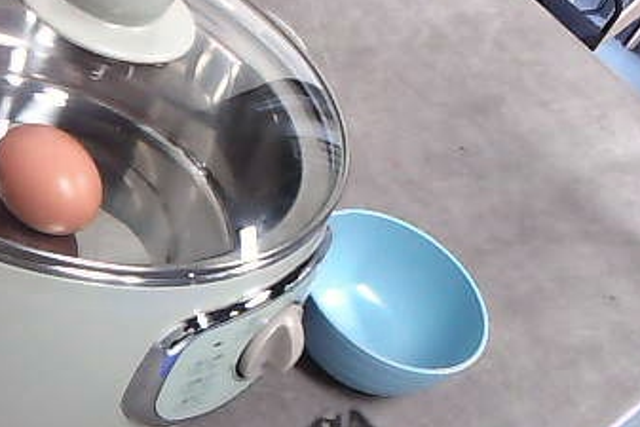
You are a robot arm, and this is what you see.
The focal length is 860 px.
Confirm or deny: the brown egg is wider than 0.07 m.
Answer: nope
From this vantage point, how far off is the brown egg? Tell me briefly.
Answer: Roughly 0.382 m.
